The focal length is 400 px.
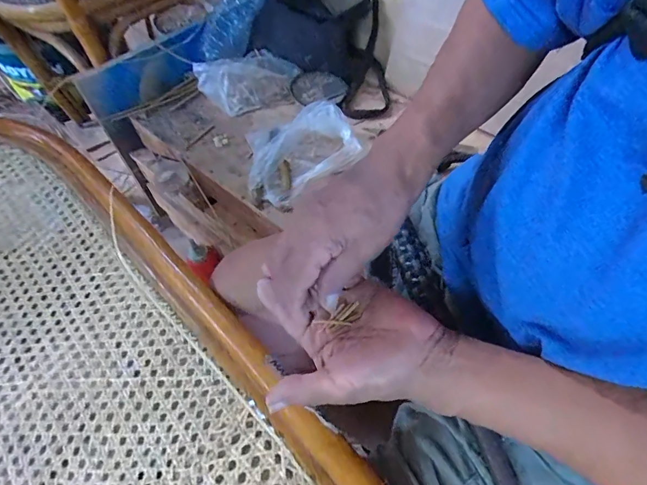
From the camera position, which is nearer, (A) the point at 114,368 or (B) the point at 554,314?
(B) the point at 554,314

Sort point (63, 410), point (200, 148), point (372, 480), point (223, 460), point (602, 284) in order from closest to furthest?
point (602, 284) → point (372, 480) → point (223, 460) → point (63, 410) → point (200, 148)

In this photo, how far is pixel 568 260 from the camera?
23.2 centimetres

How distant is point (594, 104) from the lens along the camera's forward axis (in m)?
0.223

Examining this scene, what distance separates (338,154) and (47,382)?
0.460 m

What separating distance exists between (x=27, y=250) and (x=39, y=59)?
0.984m

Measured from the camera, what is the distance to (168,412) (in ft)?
1.174

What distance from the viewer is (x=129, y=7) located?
0.808 m

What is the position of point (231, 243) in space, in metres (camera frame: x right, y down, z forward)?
(-0.151, 0.002, 0.677)

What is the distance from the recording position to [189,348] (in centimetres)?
37.6

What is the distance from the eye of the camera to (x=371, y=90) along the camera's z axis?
750mm

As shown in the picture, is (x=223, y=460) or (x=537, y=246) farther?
(x=223, y=460)

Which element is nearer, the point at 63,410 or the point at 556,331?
the point at 556,331

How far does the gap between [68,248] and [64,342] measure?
0.113m

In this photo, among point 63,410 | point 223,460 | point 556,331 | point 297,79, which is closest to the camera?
point 556,331

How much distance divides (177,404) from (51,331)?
0.179 m

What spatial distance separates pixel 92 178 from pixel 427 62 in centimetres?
57.9

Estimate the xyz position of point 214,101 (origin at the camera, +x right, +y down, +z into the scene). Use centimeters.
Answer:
(-19.6, -25.7, 74.0)

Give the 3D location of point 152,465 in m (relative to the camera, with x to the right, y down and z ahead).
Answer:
(-0.141, 0.185, 0.343)

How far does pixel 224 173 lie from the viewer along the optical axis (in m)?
0.643

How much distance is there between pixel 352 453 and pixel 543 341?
0.164m

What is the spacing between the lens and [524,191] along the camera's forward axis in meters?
0.260

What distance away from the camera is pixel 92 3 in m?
0.794
